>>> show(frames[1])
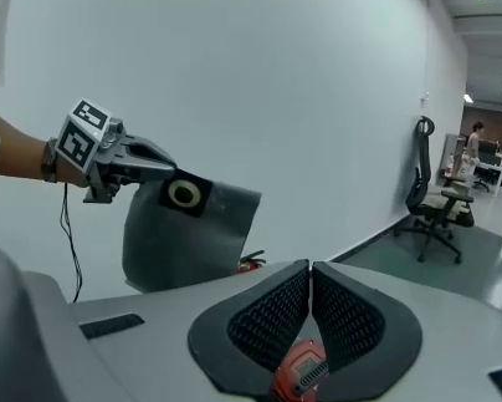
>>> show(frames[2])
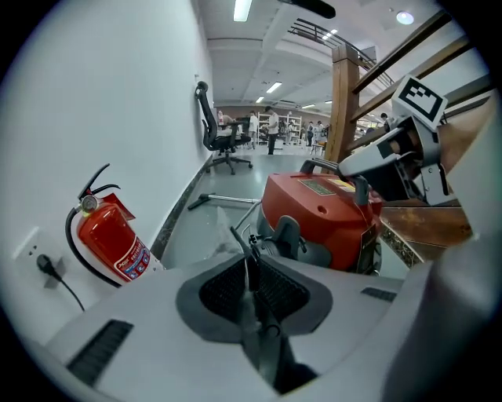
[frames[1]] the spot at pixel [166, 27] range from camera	44.4 cm
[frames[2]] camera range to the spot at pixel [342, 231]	11.4 cm
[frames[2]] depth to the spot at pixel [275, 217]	17.8 cm
